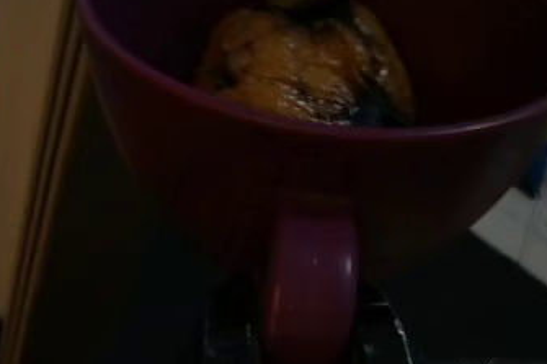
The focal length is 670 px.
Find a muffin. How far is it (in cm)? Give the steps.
Position in the image: (302, 52)
Opposite edges: (206, 49), (395, 49)
Size in pixels = 395 - 206 = 189 px
Actual size ≈ 4.3 cm
Depth = focal length × actual size / size in pixels = 670 × 4.3 / 189 = 15.2 cm
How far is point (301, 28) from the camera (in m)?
0.147
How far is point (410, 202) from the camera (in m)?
0.095
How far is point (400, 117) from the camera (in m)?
0.146
